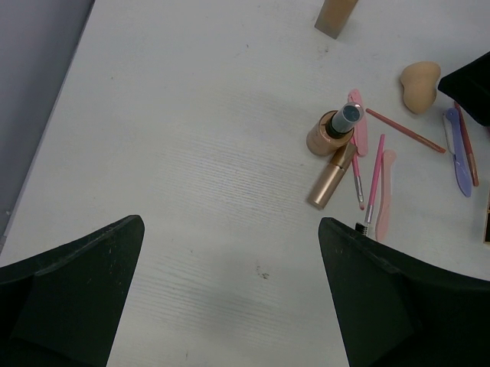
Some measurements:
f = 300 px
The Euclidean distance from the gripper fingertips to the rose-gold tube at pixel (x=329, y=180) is twenty centimetres.
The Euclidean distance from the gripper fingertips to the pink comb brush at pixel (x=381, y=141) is twenty-seven centimetres.
